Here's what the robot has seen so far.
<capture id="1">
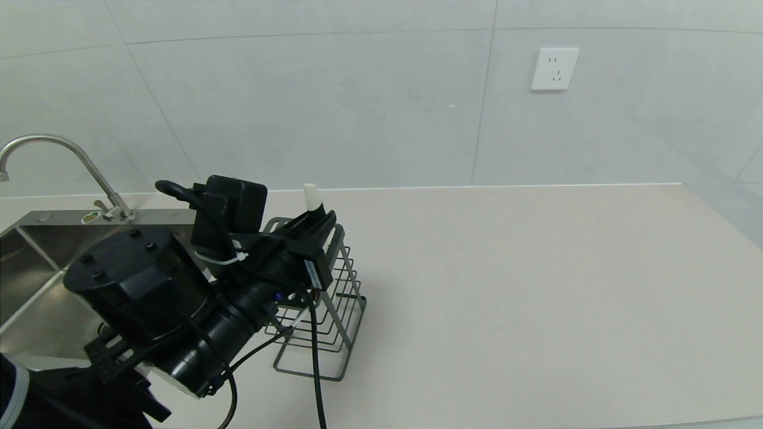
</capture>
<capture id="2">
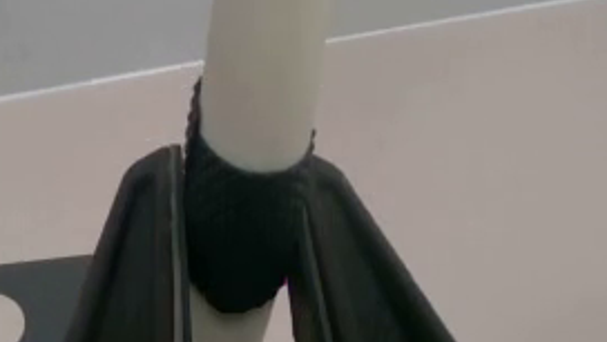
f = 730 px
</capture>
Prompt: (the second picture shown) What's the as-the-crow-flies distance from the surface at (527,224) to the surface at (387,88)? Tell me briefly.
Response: About 17.1 centimeters apart.

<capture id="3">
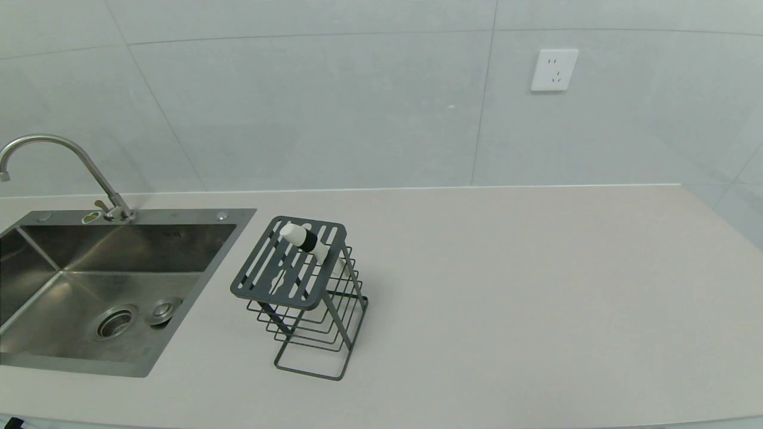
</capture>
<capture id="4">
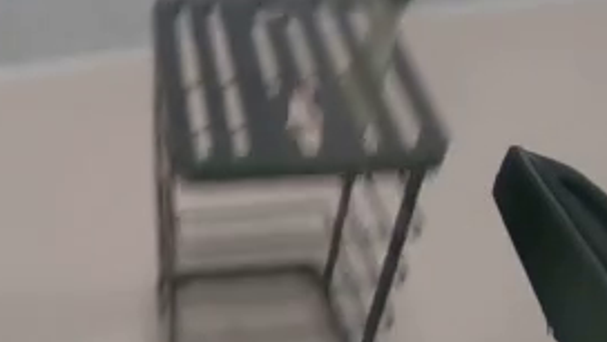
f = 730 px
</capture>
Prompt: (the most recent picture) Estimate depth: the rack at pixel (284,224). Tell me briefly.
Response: Roughly 48.9 centimeters from the viewpoint.

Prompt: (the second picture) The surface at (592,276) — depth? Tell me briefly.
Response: About 48.5 centimeters from the camera.

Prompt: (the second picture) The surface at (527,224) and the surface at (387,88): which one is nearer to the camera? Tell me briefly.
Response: The surface at (527,224), by the look of it.

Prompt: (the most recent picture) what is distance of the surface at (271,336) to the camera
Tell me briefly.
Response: I'd say 42.4 centimeters.

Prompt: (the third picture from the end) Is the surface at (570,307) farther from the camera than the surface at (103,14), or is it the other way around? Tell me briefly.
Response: It would be the surface at (103,14).

